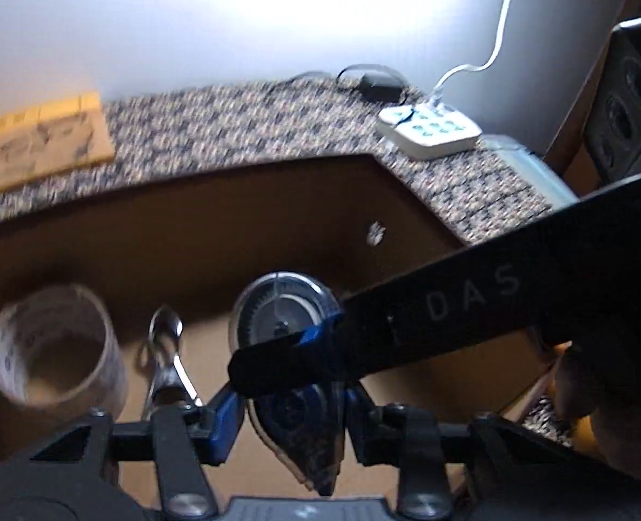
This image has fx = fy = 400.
What's the distance from my viewpoint to the dark teardrop-shaped tape dispenser near 297,433? Answer in inches.
Answer: 5.1
What depth does the camera see the open cardboard box near 134,249 at? Answer in inches.
Answer: 9.2
From where this photo was taken, how far away is the metal eyelash curler near 167,362? Answer in inches.
Answer: 9.4
What is the depth value of the spot at pixel 166,28? Answer in inches.
Answer: 17.9
